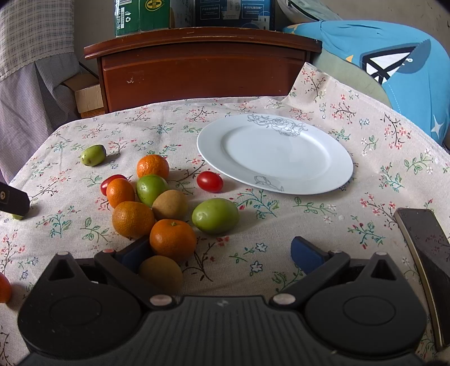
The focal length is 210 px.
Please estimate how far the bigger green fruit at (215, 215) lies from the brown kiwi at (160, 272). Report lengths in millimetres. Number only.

62

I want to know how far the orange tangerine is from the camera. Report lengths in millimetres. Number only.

128

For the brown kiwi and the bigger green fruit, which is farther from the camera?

bigger green fruit

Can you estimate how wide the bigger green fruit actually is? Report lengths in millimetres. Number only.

36

